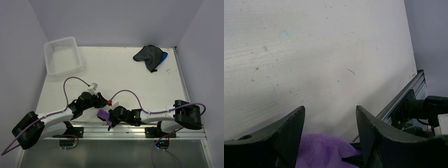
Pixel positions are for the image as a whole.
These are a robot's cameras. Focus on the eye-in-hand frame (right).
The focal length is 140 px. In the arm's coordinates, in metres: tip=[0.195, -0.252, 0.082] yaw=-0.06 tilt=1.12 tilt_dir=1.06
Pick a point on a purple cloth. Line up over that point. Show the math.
Purple cloth: at (322, 151)
Going straight down, the gripper lands at: (298, 105)
Gap right in the picture ~ 0.014 m
Gap up in the picture ~ -0.058 m
Picture right, in the arm's axes = (cos(yaw), sin(yaw)) = (cos(-0.06), sin(-0.06)) = (0.998, -0.060)
Picture up, in the arm's axes = (-sin(yaw), cos(yaw)) = (0.060, 0.998)
Move = gap right * picture right + gap up * picture up = 0.014 * (0.998, -0.060) + (-0.058) * (0.060, 0.998) = (0.010, -0.059) m
New position = tip + move = (0.195, -0.252) + (0.010, -0.059) = (0.205, -0.311) m
Distance to move = sqrt(0.010**2 + (-0.059)**2) = 0.060 m
Already lined up (within 0.02 m)? 0.060 >= 0.02, so no
